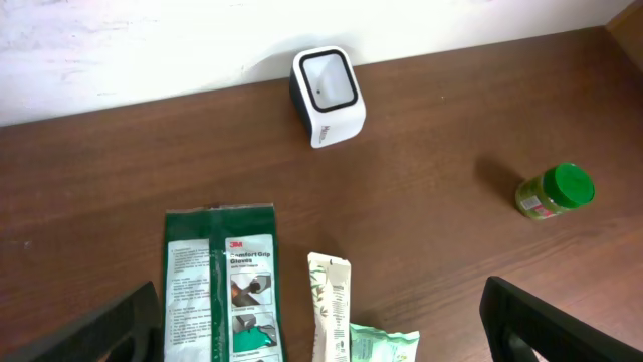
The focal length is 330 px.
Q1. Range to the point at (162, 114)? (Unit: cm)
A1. Approximately 48.1 centimetres.

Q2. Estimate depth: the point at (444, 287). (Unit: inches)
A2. Around 18.2 inches.

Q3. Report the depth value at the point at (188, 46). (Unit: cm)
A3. The camera is 42.7 centimetres from the point at (188, 46).

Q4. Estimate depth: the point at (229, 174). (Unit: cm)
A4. 46.6 centimetres.

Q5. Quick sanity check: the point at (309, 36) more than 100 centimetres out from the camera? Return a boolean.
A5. False

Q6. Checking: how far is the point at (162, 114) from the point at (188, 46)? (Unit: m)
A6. My estimate is 0.112 metres.

